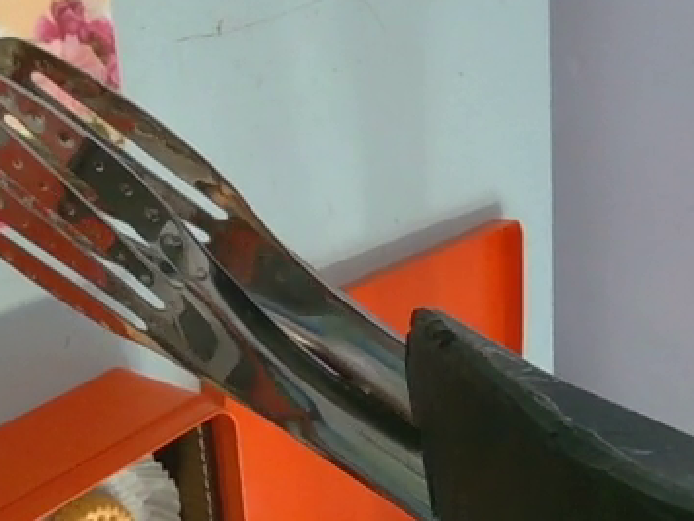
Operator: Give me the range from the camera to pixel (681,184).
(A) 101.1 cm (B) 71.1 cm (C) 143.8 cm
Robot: B
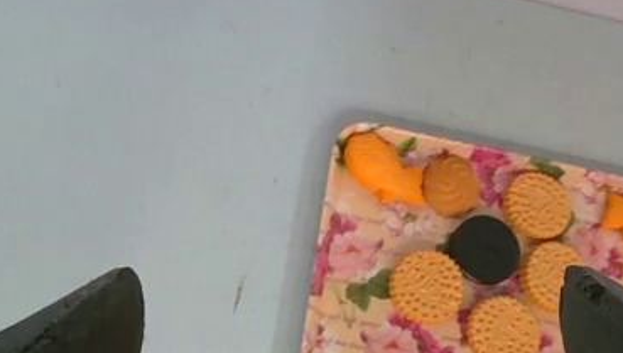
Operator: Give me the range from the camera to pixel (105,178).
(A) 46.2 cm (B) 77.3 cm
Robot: A
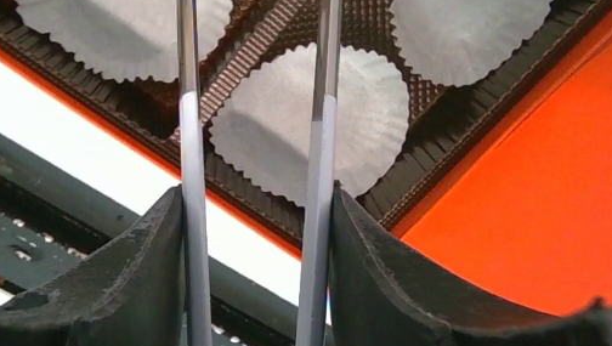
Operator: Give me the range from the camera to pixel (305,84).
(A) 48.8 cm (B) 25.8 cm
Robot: B
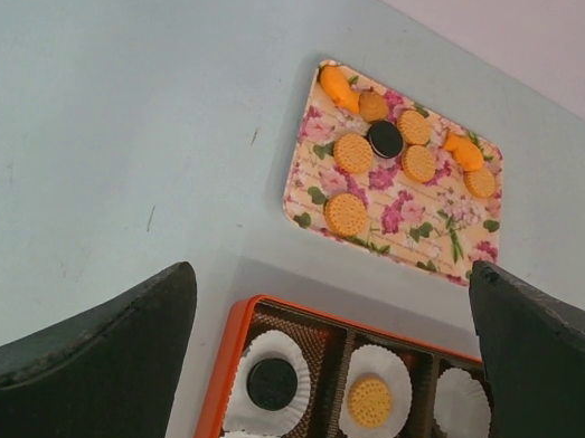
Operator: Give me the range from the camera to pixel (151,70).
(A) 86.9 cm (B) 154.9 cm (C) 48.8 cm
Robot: C
